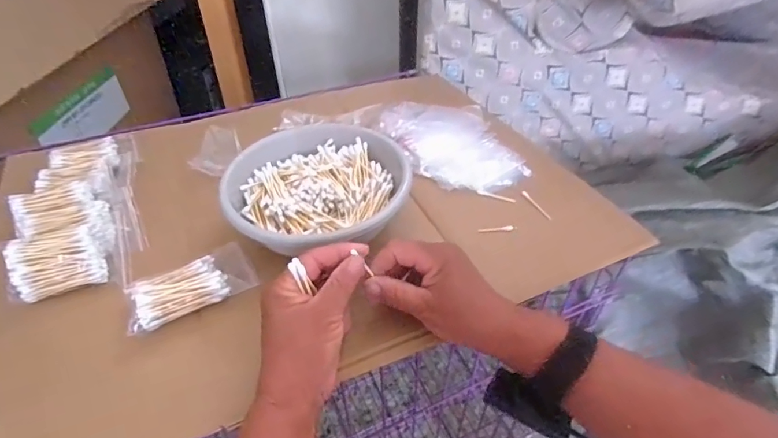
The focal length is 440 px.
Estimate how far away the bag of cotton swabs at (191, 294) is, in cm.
41.1
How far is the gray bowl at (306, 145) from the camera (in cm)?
48.6
